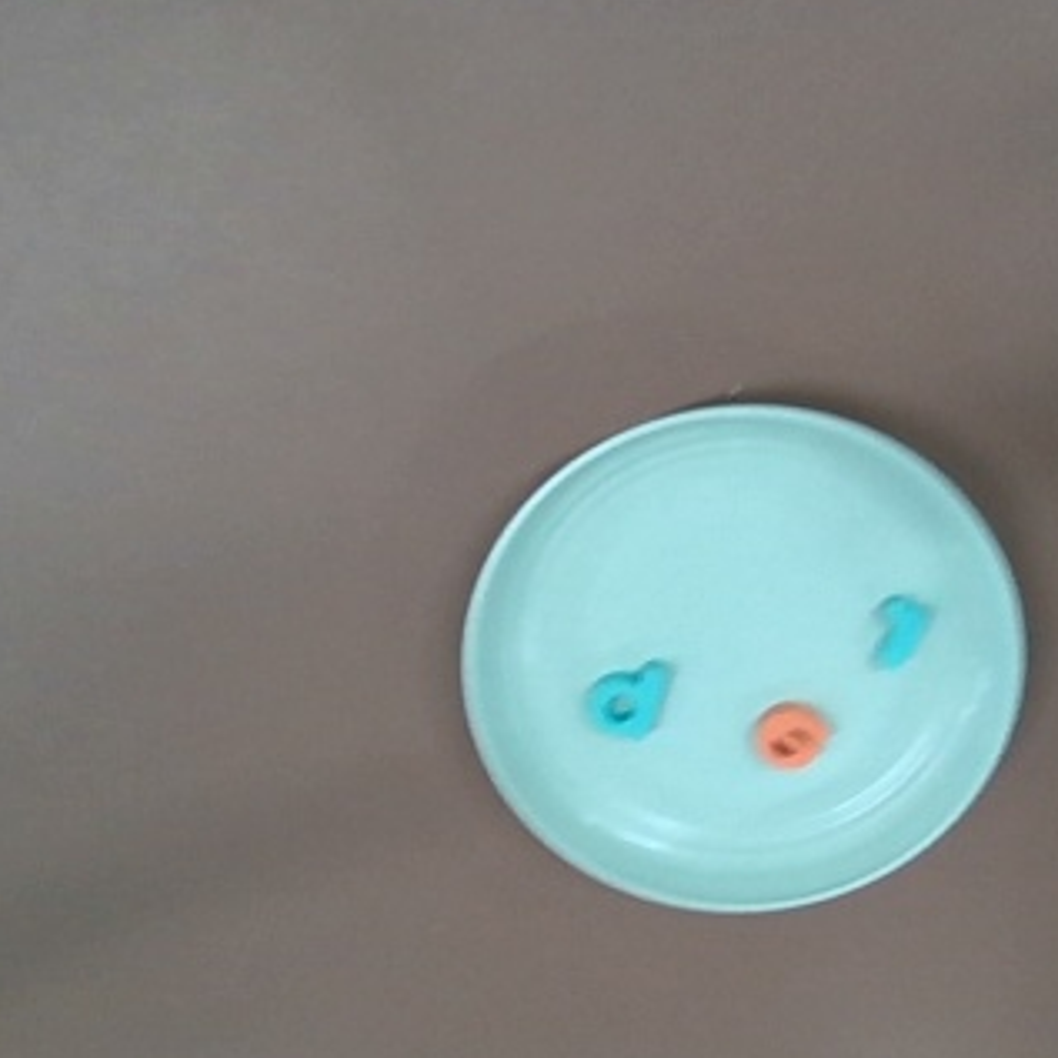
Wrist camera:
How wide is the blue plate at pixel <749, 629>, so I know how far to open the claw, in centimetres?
19.6 centimetres

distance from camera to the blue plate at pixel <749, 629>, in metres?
0.469 metres

